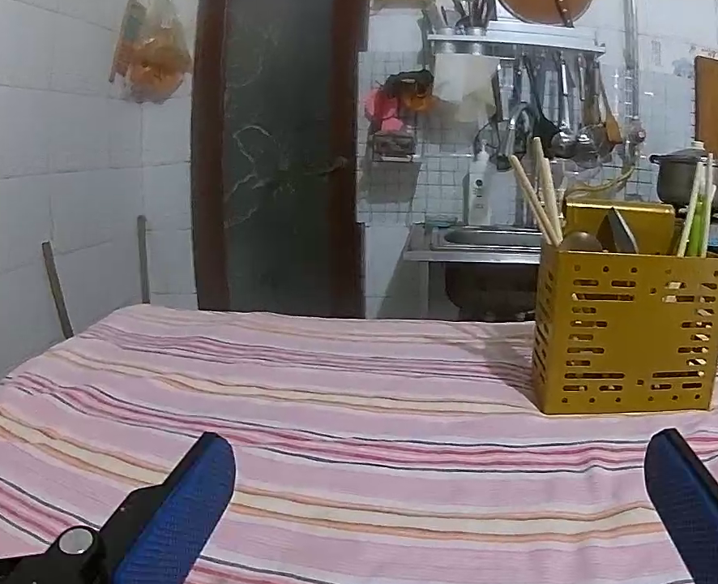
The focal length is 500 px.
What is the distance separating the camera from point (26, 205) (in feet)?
3.88

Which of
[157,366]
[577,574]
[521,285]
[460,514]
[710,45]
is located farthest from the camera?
[710,45]

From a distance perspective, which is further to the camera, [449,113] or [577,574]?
[449,113]

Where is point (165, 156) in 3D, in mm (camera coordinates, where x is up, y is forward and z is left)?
(508, 1765, 749)

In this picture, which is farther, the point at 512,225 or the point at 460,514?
the point at 512,225

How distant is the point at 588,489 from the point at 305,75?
1663mm

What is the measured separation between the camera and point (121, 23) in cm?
149.3

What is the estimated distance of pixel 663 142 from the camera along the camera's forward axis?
1468mm

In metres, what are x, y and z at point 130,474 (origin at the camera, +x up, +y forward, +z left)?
(-0.113, 0.281, 0.149)

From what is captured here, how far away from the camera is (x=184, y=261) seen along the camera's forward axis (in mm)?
1851

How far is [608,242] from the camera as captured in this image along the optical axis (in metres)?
0.39

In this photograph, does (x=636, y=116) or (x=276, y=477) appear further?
(x=636, y=116)

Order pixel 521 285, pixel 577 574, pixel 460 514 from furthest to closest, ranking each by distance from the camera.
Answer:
pixel 521 285 > pixel 460 514 > pixel 577 574

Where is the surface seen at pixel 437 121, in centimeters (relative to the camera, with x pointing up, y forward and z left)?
(56.1, 156.5, -24.5)

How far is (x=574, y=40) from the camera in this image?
1.39 meters

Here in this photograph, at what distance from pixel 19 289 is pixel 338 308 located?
3.576ft

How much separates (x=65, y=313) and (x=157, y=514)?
60.94 inches

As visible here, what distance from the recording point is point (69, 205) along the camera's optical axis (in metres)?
1.39

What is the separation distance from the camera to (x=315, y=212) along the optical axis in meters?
1.74

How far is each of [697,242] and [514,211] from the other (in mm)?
1265

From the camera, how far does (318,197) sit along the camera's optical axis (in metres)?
1.73

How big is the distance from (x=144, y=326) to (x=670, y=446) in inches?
22.48

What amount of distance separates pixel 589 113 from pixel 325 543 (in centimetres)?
159.8
